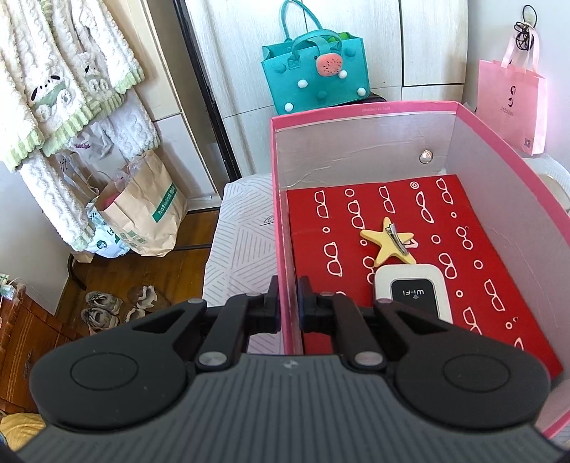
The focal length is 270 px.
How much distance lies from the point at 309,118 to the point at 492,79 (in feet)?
2.977

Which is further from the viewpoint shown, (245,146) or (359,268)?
(245,146)

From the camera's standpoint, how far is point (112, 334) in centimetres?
6.1

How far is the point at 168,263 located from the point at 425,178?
1.172 m

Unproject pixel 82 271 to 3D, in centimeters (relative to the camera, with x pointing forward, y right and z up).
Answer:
(111.8, -113.3, -27.9)

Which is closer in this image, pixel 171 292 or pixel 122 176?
pixel 122 176

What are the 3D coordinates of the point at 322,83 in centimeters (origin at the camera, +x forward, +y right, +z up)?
(69.3, 9.7, 39.6)

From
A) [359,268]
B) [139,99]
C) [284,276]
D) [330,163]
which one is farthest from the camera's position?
[139,99]

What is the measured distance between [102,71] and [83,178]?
25.30 inches

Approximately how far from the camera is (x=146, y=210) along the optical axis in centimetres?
86.9

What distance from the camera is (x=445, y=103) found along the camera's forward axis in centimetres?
22.7

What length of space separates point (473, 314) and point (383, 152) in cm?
18.7

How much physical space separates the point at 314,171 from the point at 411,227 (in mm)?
115

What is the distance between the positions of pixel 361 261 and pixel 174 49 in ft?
3.522

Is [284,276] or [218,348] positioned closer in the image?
[218,348]

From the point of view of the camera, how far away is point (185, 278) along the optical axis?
1.095 m

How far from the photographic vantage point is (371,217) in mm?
251

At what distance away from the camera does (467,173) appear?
24.3 cm

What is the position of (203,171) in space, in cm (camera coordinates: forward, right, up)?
(118.6, -39.9, 22.8)

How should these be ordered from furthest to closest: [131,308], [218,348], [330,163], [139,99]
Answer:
1. [131,308]
2. [139,99]
3. [330,163]
4. [218,348]

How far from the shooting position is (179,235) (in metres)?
1.264

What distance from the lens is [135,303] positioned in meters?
0.964

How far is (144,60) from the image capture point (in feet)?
2.498
